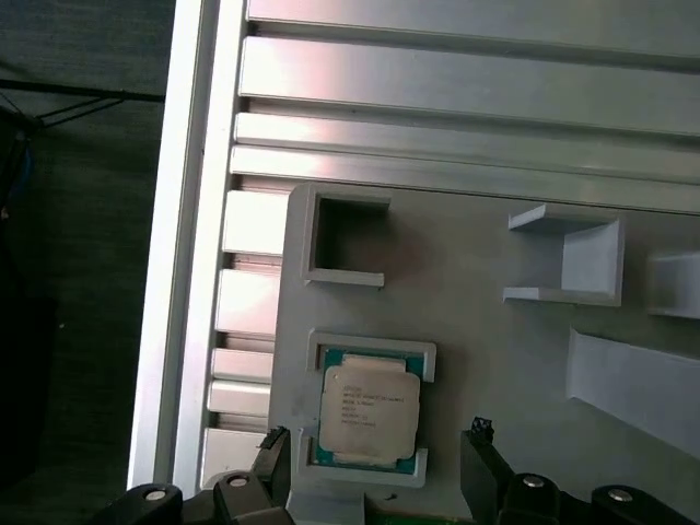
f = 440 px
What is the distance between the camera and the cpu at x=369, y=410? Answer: 7.6 in
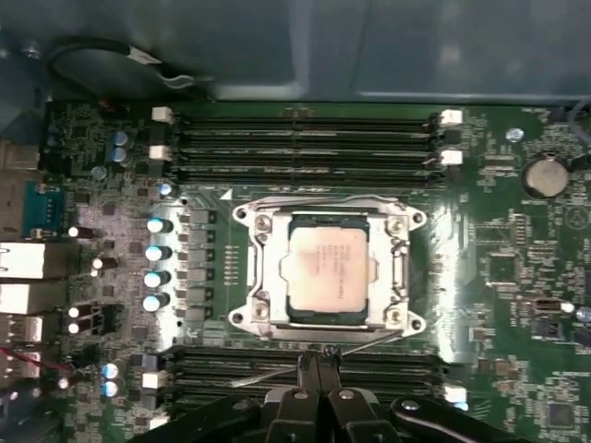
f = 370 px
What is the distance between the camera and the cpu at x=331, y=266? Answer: 7.4 in
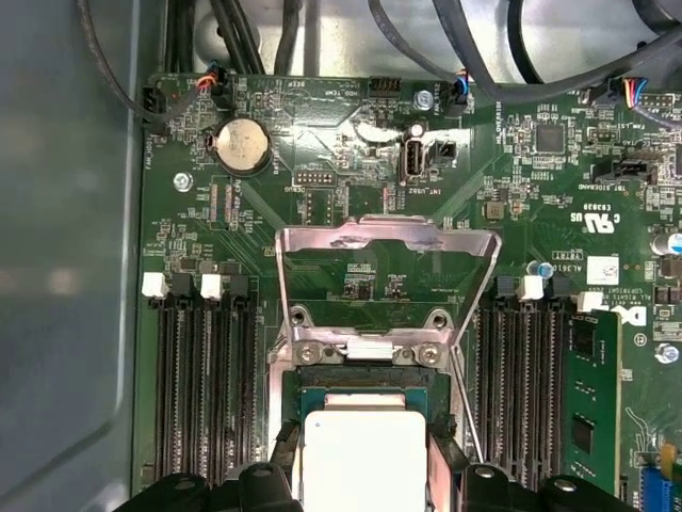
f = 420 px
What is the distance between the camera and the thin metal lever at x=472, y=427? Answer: 6.5 in
